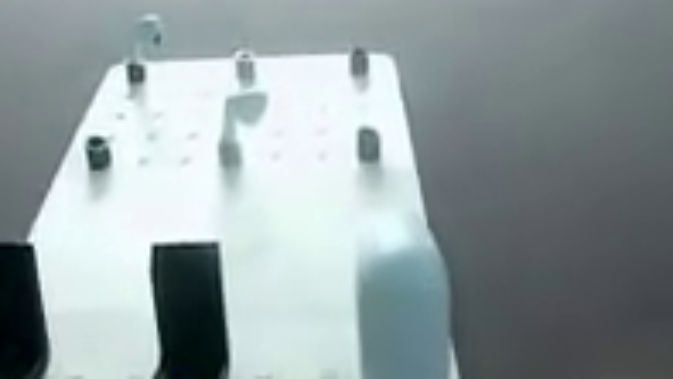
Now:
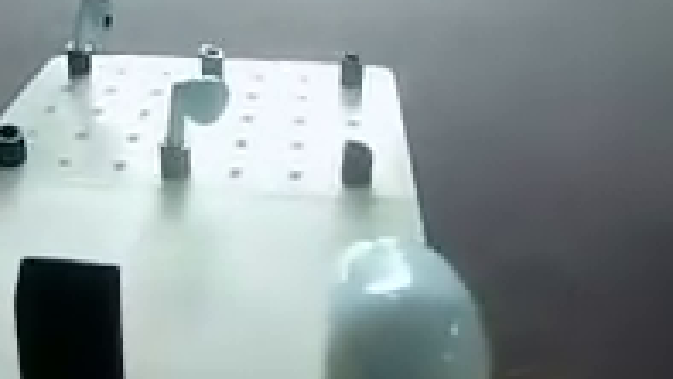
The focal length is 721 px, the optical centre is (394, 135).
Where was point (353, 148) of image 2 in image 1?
[364, 132]
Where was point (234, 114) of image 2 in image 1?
[271, 112]
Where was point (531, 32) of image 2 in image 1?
[511, 5]
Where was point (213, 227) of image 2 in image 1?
[265, 200]
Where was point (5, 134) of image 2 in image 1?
[93, 144]
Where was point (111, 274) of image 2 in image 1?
[213, 248]
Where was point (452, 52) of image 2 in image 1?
[452, 31]
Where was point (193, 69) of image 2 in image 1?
[231, 72]
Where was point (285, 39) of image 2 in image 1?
[302, 30]
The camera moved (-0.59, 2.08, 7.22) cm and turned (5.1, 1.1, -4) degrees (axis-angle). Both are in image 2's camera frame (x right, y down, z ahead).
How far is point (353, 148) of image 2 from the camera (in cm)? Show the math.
Same point in image 1: (364, 132)
Lens distortion: small
Corrected for the turn = (364, 132) rotated by (-5.1, -1.1, 4) degrees = (348, 194)
Parallax in y = 194 - 148 = 46 px
Pixels from centre = 194 - 135 = 59 px
Depth = (focal length * move down - pixels from centre * move ahead) / parallax = (721 * 2.08 - 59 * 7.22) / 46 = (1499.68 - 425.98) / 46 = 1073.7 / 46 = 23.3 cm
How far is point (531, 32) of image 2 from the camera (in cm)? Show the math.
Same point in image 1: (511, 5)
Lens distortion: small
Corrected for the turn = (511, 5) rotated by (-5.1, -1.1, 4) degrees = (502, 78)
Parallax in y = 78 - 32 = 46 px
Pixels from centre = 78 - 135 = -57 px
Depth = (focal length * move down - pixels from centre * move ahead) / parallax = (721 * 2.08 - (-57) * 7.22) / 46 = (1499.68 - (-411.54)) / 46 = 1911.22 / 46 = 41.5 cm
